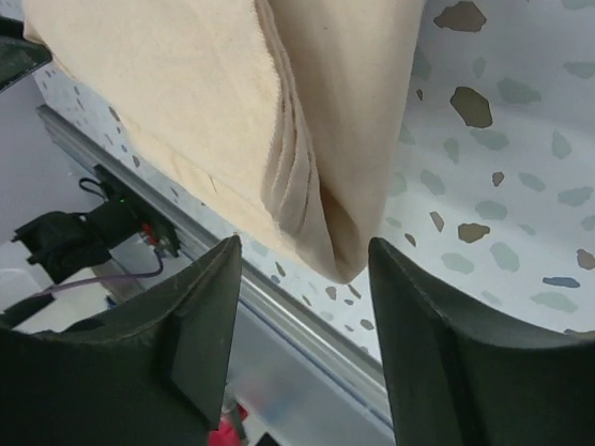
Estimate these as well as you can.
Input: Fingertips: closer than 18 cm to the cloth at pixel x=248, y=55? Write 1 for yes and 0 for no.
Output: 1
